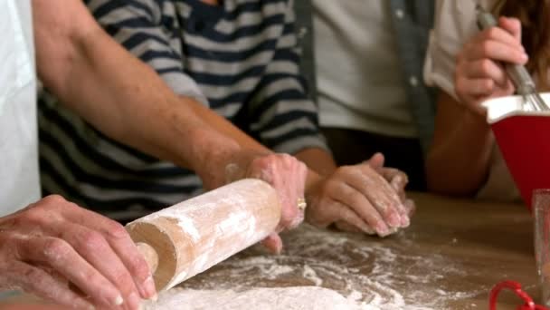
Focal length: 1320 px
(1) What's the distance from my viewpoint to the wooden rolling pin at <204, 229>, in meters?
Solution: About 1.53 metres
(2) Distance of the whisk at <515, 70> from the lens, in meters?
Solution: About 1.87 metres
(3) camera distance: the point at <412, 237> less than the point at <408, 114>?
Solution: Yes
